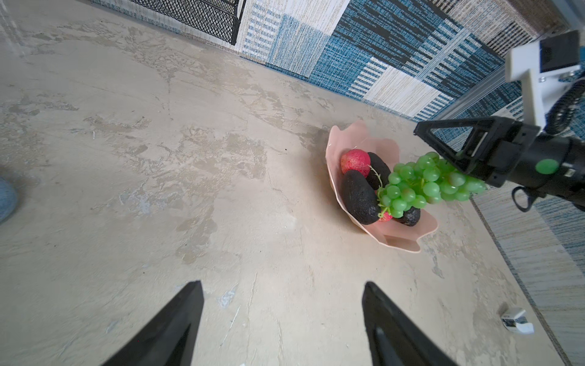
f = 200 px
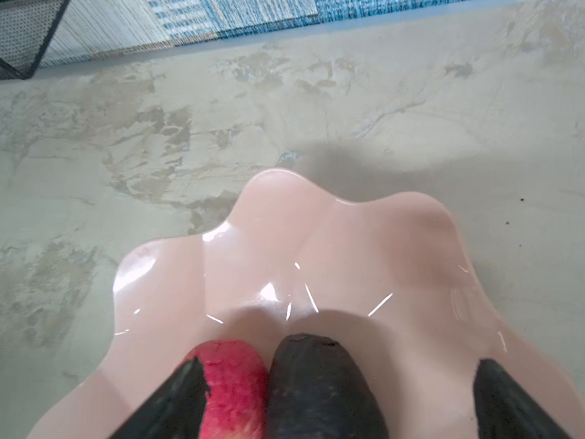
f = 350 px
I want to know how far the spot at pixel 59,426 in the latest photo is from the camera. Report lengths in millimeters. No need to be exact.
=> I'd estimate 212 millimeters.
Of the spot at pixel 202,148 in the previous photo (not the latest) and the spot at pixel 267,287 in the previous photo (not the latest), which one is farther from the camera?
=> Farther: the spot at pixel 202,148 in the previous photo (not the latest)
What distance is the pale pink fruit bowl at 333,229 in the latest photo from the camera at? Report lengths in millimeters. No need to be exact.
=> I'd estimate 215 millimeters.
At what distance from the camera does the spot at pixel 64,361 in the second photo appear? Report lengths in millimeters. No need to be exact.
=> Close to 305 millimeters.
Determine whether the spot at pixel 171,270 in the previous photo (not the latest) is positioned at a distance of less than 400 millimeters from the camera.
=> Yes.
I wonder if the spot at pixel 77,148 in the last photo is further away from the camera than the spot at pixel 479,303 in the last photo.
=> Yes.
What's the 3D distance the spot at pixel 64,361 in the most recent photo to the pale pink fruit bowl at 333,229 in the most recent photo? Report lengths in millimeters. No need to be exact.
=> Just about 238 millimeters.
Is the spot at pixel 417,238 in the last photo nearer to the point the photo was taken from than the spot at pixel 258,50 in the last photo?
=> Yes.
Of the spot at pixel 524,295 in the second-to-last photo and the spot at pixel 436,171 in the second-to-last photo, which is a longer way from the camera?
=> I'd go with the spot at pixel 524,295 in the second-to-last photo.
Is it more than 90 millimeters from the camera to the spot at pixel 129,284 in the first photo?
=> Yes.
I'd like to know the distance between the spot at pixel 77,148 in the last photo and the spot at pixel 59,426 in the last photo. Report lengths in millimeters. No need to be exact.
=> I'd say 290 millimeters.
